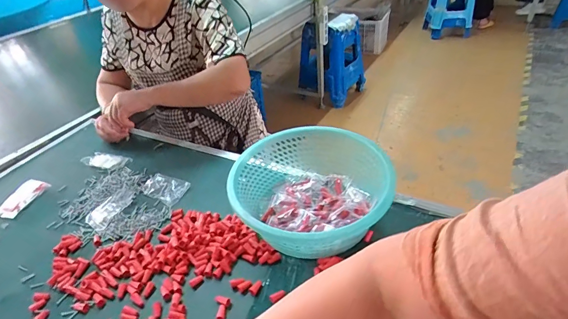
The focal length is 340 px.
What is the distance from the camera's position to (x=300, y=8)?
197.7 centimetres

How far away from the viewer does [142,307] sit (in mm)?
534

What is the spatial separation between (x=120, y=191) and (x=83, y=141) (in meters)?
0.291

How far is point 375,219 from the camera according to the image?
0.518 meters

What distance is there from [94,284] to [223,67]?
1.659 feet

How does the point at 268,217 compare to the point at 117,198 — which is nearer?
the point at 268,217

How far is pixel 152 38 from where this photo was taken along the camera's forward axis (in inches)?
36.12

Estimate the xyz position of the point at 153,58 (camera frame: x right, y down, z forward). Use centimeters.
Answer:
(-35.1, -27.2, 92.6)

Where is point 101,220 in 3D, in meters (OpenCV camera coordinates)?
(-0.360, 0.120, 0.680)

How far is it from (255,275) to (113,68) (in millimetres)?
825

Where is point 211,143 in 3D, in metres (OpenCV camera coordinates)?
(-0.216, -0.047, 1.029)

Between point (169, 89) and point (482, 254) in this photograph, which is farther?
point (169, 89)

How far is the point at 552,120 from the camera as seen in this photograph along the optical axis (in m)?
2.296

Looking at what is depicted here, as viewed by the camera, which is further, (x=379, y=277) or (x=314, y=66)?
(x=314, y=66)

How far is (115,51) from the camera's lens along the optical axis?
0.991 metres

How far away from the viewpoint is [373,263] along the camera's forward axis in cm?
31.5

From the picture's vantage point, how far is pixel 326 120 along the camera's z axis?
2621mm

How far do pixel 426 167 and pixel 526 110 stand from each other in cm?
111.2

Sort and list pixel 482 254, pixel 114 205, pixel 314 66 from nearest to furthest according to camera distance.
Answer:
pixel 482 254
pixel 114 205
pixel 314 66

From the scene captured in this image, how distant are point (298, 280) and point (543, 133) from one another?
7.488 feet

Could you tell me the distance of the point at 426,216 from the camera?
24.37 inches

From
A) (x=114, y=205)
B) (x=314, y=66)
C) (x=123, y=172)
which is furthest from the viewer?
(x=314, y=66)

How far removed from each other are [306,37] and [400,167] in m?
1.083
